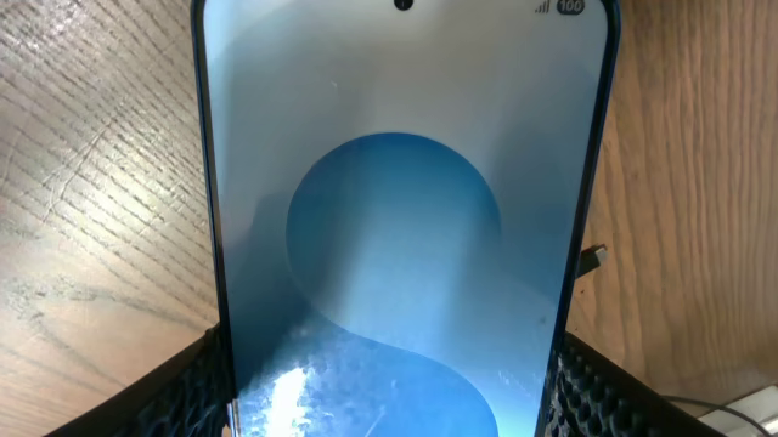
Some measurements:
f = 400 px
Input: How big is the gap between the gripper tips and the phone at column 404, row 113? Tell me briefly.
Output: Straight-line range from the fingertips to the phone: 2.3 inches.
